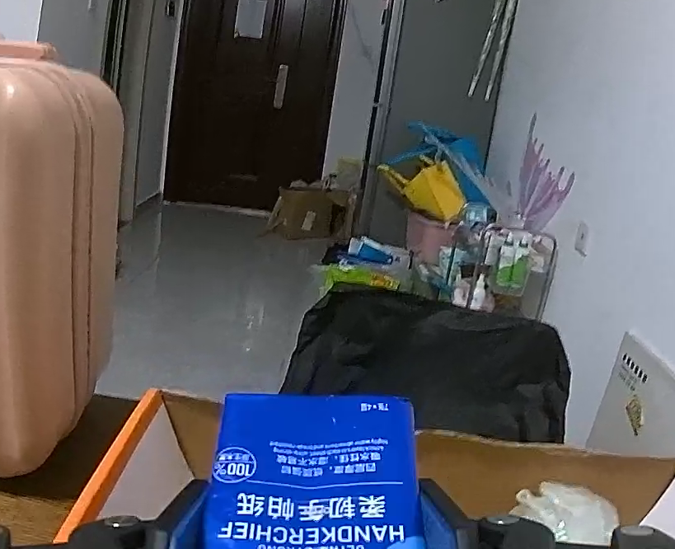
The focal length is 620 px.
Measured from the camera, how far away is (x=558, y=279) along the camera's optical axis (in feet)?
6.081

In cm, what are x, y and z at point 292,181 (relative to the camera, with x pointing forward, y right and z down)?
(471.3, -33.8, -71.6)

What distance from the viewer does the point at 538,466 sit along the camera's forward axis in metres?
0.332

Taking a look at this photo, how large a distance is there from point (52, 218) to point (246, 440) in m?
0.196

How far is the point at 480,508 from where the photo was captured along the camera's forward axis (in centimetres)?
34.0

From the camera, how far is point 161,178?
465.2cm

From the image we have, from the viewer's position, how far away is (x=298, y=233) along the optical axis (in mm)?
4190

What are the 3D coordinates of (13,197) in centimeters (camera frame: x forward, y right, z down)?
(26.2, -15.2, -4.0)

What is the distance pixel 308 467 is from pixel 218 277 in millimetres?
3132

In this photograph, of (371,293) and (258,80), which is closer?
(371,293)

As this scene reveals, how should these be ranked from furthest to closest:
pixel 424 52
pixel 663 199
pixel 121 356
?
pixel 424 52 → pixel 121 356 → pixel 663 199

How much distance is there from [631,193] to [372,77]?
3.311m

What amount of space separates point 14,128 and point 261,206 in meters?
4.562

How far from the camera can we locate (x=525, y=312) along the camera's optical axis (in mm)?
1890

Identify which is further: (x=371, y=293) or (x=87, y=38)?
(x=87, y=38)

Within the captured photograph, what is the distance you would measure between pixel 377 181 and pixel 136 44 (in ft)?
6.129

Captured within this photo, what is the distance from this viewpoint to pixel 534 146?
2219 mm

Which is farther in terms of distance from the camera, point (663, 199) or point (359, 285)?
point (663, 199)

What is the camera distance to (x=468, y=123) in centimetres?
283.4

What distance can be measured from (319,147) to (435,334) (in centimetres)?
369.0

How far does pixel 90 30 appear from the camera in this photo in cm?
279.0

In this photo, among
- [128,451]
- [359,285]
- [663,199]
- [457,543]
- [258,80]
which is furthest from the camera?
[258,80]

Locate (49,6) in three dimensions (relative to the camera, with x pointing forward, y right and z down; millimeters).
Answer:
(2268, -1207, -1186)
